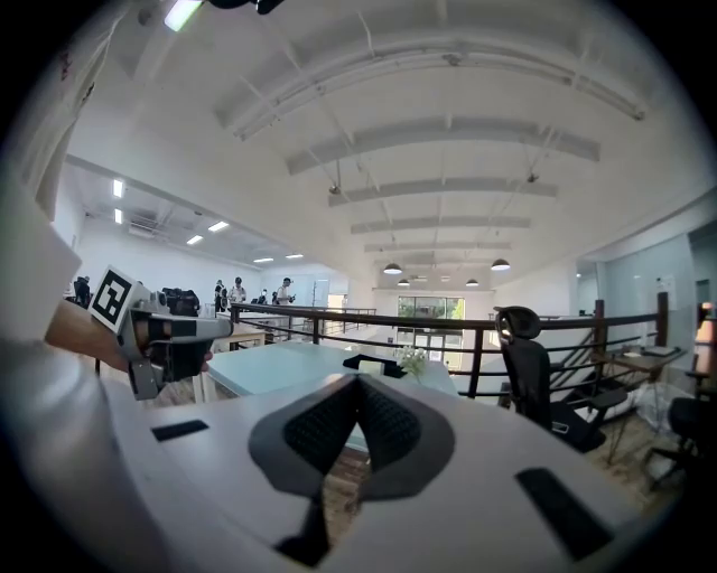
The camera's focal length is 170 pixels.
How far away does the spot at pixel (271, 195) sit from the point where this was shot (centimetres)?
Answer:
260.7 cm
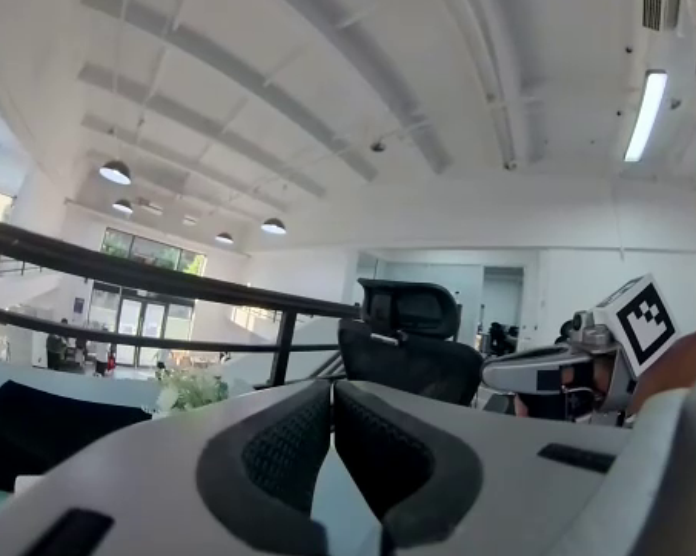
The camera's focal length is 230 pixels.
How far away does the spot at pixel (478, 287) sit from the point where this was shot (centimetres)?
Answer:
482.7 cm
